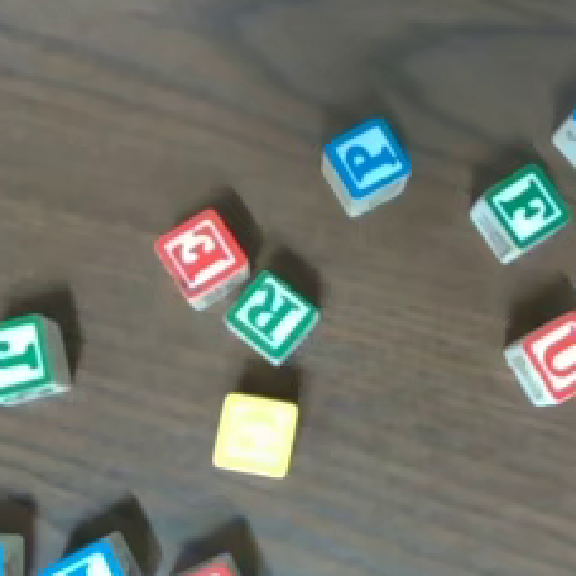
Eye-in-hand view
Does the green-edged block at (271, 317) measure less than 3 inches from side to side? yes
